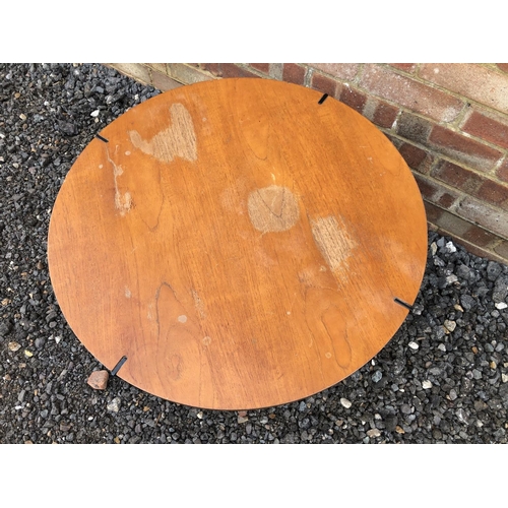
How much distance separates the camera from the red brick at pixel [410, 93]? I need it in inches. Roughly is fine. Approx. 54 in.
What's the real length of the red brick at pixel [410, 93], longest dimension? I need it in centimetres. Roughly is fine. Approx. 20 cm.
